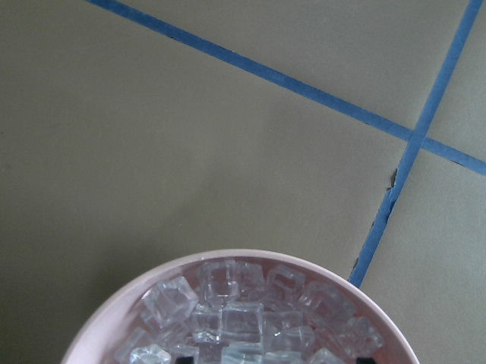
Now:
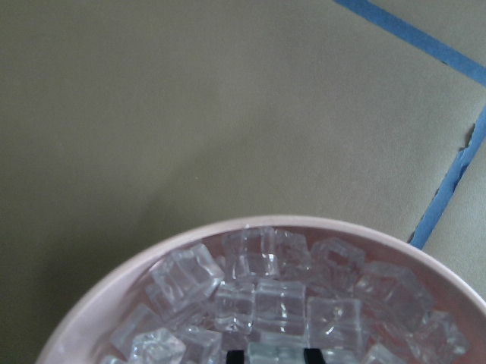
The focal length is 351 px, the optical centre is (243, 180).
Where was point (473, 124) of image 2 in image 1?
[395, 169]
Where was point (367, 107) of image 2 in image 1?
[310, 161]
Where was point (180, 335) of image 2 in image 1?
[168, 349]
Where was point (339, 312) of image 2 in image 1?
[287, 323]
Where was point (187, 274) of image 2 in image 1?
[169, 299]
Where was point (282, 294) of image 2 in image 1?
[242, 311]
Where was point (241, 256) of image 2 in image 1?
[210, 283]
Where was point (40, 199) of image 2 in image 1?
[57, 249]
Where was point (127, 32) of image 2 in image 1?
[123, 118]
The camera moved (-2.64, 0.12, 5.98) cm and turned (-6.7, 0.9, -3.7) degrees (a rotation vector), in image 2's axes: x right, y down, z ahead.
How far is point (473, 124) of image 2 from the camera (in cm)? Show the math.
In image 1: (395, 169)
Lens distortion: small
Corrected for the turn = (395, 169) rotated by (6.7, -0.9, 3.7) degrees = (392, 138)
Parallax in x = 392 − 473 = -81 px
Pixels from centre = 392 − 243 = 149 px
Depth = (focal length × move right − pixels from centre × move ahead) ÷ parallax = (351 × (-2.64) − 149 × 5.98) ÷ (-81) = (-926.64 − 891.02) ÷ (-81) = -1817.66 ÷ (-81) = 22.4 cm
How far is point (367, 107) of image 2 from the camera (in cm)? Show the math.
In image 1: (310, 161)
Lens distortion: small
Corrected for the turn = (310, 161) rotated by (6.7, -0.9, 3.7) degrees = (308, 124)
Parallax in x = 308 − 367 = -59 px
Pixels from centre = 308 − 243 = 65 px
Depth = (focal length × move right − pixels from centre × move ahead) ÷ parallax = (351 × (-2.64) − 65 × 5.98) ÷ (-59) = (-926.64 − 388.7) ÷ (-59) = -1315.34 ÷ (-59) = 22.3 cm
